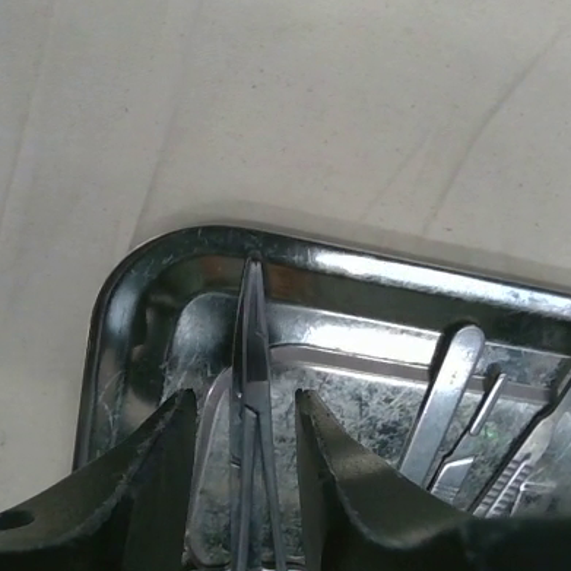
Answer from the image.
Project the fingertip-to-small rectangular shiny steel tray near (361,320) vector onto the approach axis: how long is it in mm? Number only.

28

To get my fingers lined up with the small rectangular shiny steel tray, which way and how far do I move sideways in mm? Number only. Count left as positive.

-33

